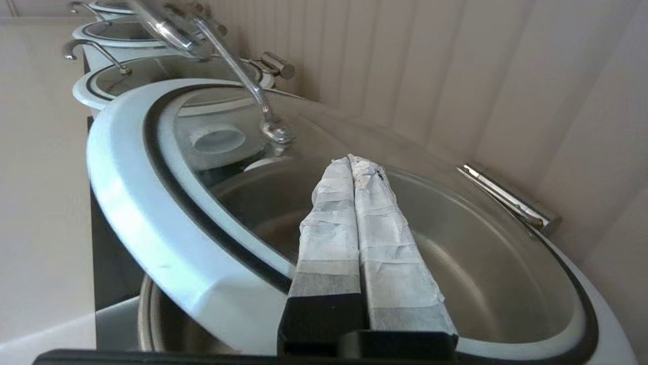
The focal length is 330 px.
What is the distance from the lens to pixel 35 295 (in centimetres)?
33.5

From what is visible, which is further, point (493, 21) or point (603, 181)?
point (493, 21)

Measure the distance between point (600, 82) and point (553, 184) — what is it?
0.317 feet

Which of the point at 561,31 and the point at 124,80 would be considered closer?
the point at 561,31

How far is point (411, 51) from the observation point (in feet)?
1.361

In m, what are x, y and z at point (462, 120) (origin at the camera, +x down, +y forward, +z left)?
(-0.074, 0.380, -0.161)

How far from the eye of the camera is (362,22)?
47.9 centimetres

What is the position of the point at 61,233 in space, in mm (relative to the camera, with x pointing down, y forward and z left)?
(63, 407, 334)

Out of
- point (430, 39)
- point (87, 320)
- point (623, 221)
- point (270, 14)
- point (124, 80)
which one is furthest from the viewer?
point (270, 14)

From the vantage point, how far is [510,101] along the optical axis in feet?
1.070

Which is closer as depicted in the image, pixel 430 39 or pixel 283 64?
pixel 430 39

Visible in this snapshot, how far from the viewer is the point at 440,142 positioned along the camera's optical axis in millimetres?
414

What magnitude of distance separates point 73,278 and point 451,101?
473 millimetres

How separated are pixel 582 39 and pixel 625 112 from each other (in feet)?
0.223

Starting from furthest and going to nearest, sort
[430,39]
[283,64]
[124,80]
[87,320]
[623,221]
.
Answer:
[283,64] → [124,80] → [430,39] → [87,320] → [623,221]

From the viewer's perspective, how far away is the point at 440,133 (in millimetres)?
411

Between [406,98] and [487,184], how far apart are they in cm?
16.4

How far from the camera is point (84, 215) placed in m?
0.436

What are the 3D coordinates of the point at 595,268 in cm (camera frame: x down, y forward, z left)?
(7.9, 29.8, -25.2)

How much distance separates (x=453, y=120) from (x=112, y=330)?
426 millimetres

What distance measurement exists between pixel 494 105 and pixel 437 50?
98 millimetres

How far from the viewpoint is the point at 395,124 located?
474 millimetres

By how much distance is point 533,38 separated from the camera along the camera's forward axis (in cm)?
29.4
